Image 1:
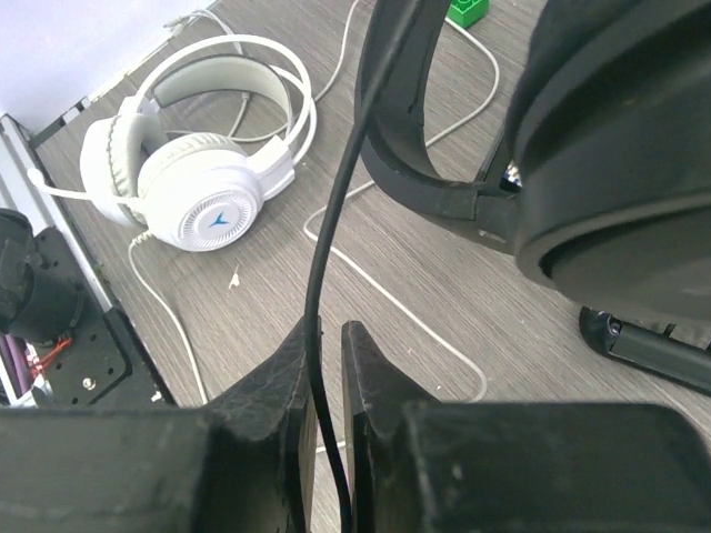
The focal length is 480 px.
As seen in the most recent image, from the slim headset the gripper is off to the right.
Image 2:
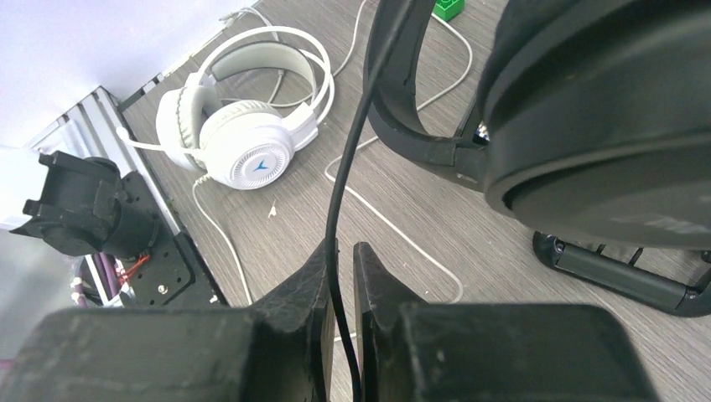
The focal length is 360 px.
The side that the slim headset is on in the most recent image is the left.
